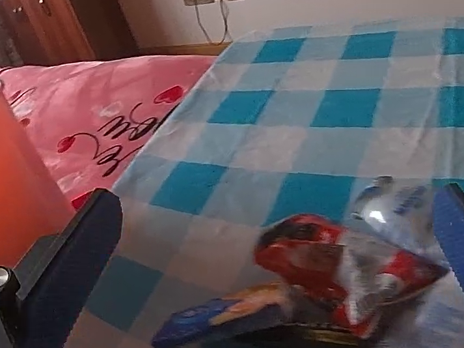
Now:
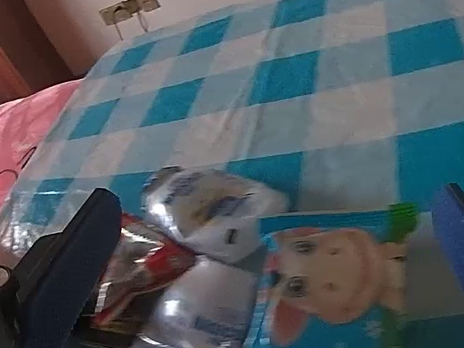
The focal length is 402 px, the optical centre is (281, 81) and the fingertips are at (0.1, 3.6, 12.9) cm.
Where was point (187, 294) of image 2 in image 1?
[457, 303]
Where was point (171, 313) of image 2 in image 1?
[437, 321]
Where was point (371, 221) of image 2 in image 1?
out of view
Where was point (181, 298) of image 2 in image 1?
[450, 307]
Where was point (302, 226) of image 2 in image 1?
out of view
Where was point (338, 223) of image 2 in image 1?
out of view
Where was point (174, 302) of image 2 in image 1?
[440, 311]
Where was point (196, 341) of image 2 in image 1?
out of view
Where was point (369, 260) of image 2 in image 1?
out of view
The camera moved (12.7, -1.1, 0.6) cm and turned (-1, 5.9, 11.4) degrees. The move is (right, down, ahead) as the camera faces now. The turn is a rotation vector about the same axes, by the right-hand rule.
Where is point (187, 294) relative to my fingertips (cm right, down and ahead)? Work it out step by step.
Same point in image 1: (457, 303)
Lens distortion: too large to triangulate
Estimated depth ≈ 15.6 cm
Right of the camera ≈ -4.1 cm
Down from the camera ≈ 9.4 cm
From the fingertips = (right, down, depth) - fingertips = (-4.1, 9.4, 15.6) - (0.1, 3.6, 12.9) = (-4.2, 5.8, 2.7) cm
Is that point where the fingertips would close? no
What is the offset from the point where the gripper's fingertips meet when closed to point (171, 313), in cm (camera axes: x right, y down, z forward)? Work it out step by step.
Same point in image 1: (437, 321)
Lens distortion: too large to triangulate
Estimated depth ≈ 15.3 cm
Right of the camera ≈ -4.9 cm
Down from the camera ≈ 10.4 cm
From the fingertips = (right, down, depth) - fingertips = (-4.9, 10.4, 15.3) - (0.1, 3.6, 12.9) = (-5.0, 6.8, 2.4) cm
Is that point where the fingertips would close? no
